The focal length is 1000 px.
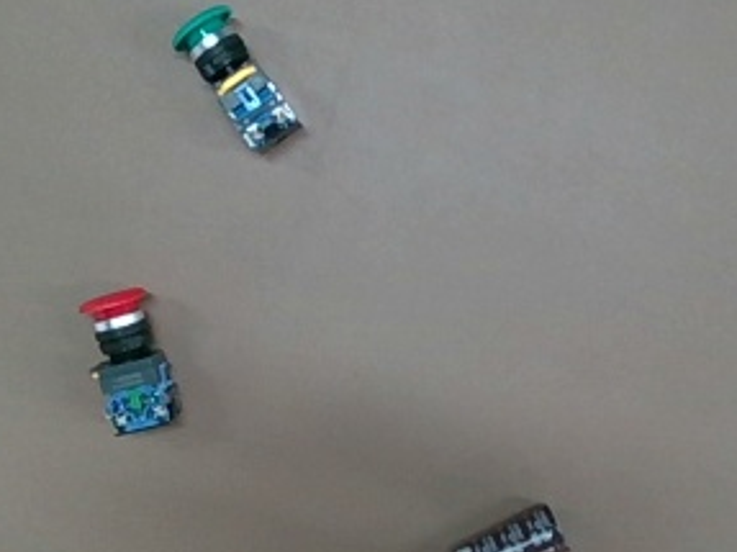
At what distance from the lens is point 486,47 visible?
567 millimetres

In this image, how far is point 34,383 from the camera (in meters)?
0.587

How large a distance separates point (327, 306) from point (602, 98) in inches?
7.76

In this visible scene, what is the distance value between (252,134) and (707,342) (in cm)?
28.4

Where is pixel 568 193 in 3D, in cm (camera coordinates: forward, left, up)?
(56.9, -11.5, 4.7)

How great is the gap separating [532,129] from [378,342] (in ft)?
0.495

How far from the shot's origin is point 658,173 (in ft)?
1.857

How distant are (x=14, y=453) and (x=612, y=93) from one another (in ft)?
1.336

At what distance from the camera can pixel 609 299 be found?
0.570m

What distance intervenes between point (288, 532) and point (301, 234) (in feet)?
0.575

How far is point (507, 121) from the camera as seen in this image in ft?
1.864

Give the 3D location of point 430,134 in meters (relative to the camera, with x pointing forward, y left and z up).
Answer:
(0.570, -0.035, 0.081)

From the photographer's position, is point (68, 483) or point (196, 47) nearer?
point (196, 47)

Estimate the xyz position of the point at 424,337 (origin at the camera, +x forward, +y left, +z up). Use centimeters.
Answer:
(57.6, -3.3, -3.6)

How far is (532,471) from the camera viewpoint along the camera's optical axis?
57.6 cm

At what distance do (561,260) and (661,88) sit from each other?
113 mm

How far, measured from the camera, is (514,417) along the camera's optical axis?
0.576 metres

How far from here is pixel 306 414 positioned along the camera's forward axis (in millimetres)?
581

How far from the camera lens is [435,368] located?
57.6 centimetres

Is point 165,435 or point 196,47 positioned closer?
point 196,47
